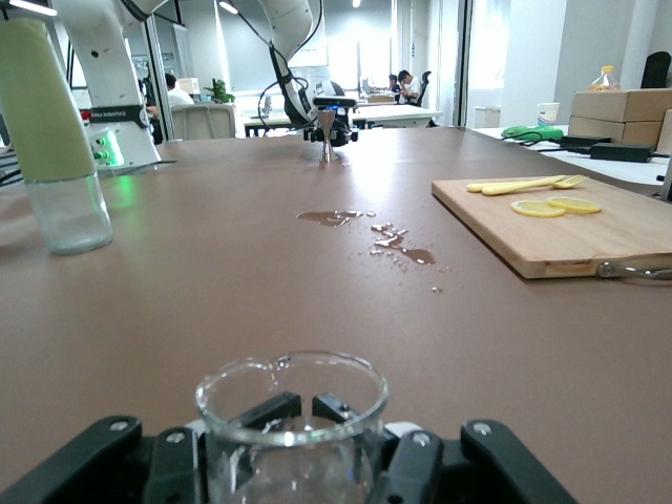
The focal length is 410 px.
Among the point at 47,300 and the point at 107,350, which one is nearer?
the point at 107,350

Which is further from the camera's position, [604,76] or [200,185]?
[604,76]

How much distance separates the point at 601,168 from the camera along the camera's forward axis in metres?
0.790

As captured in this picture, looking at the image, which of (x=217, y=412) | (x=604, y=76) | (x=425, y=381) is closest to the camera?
(x=217, y=412)

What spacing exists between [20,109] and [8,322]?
224 mm

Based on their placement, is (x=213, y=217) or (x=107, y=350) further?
(x=213, y=217)

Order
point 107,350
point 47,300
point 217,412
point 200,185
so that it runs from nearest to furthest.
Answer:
point 217,412
point 107,350
point 47,300
point 200,185

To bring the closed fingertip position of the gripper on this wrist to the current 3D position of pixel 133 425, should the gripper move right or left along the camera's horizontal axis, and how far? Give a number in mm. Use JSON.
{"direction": "left", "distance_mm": 43}

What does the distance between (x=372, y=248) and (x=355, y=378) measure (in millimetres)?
270

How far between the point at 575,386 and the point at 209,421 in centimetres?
20.1

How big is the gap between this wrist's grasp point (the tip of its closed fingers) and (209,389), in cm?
5.5

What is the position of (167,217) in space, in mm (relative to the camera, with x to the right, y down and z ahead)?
(-244, -51, 577)

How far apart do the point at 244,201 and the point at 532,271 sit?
453 mm

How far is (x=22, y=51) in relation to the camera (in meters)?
0.395

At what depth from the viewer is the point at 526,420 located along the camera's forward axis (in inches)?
7.91

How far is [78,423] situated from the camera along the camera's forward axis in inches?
8.39

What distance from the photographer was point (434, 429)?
19.8 cm

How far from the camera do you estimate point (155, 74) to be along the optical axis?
1539 mm

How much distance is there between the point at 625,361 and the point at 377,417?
20.0 cm

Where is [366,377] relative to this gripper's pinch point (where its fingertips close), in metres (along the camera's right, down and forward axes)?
(0.024, -0.004, 0.019)

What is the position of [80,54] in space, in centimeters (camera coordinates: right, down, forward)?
(-55.6, -43.1, 86.7)

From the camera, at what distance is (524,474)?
0.090m

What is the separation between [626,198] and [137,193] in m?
0.766

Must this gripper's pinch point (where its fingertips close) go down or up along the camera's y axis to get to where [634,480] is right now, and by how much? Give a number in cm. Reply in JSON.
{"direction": "down", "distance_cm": 3.5}

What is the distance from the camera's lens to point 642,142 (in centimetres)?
93.1

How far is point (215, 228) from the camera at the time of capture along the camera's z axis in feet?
1.701

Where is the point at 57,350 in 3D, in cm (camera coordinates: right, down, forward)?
(-19.5, 6.7, 27.8)
